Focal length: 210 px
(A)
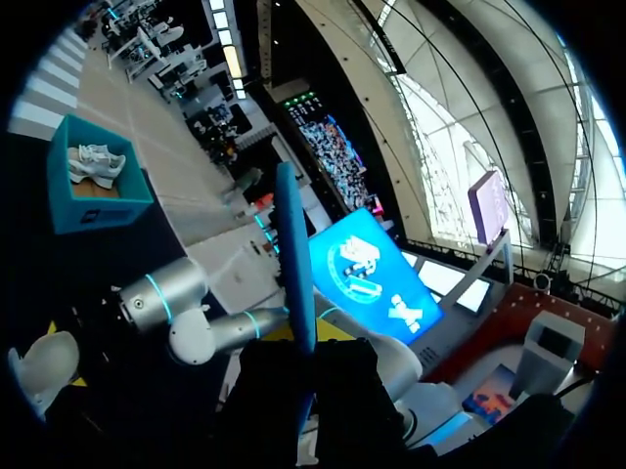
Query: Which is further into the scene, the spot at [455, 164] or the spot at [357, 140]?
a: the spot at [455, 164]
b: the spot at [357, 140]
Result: b
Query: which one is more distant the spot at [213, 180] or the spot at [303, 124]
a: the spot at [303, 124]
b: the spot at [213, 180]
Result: a
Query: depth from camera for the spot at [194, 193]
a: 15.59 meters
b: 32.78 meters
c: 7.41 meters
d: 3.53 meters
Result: d
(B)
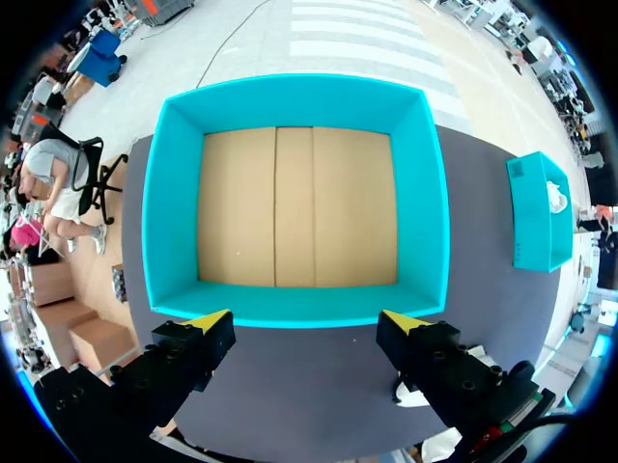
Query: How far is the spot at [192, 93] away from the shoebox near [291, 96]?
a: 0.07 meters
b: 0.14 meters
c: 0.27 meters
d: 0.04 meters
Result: b
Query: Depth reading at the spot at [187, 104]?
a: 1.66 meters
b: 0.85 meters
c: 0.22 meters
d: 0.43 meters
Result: c
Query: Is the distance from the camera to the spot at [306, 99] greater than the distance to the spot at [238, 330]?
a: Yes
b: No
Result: b
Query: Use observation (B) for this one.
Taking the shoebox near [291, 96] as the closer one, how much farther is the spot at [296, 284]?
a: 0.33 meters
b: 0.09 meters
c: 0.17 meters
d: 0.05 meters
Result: b
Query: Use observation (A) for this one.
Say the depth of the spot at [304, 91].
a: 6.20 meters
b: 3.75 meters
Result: a
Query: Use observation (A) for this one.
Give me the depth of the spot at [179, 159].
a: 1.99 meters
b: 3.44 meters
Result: b
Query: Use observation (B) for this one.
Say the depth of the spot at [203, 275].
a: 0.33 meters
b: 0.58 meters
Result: a
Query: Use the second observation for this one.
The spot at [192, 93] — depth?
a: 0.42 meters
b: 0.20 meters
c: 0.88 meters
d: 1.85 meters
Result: b
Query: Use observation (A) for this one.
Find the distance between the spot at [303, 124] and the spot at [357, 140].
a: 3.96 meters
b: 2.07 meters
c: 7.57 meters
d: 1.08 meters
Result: b
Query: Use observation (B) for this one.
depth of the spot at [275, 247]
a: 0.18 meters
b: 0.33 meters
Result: b
